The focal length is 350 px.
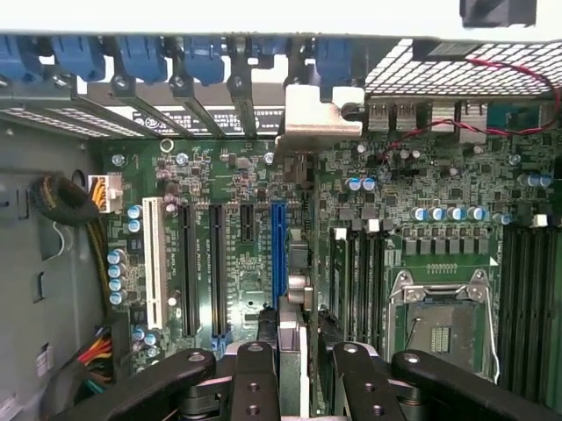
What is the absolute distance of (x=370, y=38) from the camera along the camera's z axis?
83mm

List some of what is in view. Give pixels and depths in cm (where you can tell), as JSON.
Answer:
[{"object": "processor socket", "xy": [439, 324], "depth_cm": 24.4}, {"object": "gpu", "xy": [295, 285]}]

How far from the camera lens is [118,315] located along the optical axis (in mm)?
230

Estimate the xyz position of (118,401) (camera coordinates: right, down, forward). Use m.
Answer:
(-0.037, 0.043, 0.078)

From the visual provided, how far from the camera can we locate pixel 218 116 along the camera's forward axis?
0.529ft

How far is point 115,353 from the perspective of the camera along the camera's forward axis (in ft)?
0.710

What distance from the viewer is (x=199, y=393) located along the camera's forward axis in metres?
0.093

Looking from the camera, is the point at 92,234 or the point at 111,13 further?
the point at 92,234

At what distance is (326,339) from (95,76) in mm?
119

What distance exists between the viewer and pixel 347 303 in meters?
0.239

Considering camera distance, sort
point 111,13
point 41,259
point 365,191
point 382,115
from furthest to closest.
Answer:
point 365,191 > point 382,115 > point 41,259 > point 111,13

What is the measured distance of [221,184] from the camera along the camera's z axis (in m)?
0.232

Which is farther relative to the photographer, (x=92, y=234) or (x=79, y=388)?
(x=92, y=234)

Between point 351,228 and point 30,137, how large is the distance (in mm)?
181

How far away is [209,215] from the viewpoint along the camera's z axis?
226mm

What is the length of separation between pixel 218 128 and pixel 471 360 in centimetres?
23.8

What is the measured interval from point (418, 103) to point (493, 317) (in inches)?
6.47

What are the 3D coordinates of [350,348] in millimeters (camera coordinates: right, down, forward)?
(22, 42, 108)
